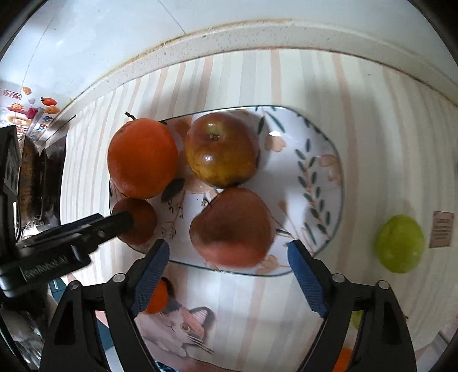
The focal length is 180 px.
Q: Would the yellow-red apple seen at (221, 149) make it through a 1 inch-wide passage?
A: nope
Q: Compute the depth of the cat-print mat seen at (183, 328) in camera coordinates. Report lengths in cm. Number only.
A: 20.0
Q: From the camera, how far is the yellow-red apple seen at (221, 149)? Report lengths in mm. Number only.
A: 124
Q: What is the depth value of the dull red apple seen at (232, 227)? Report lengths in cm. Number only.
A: 12.1
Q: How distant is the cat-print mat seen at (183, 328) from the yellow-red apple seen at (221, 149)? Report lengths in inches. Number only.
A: 9.9
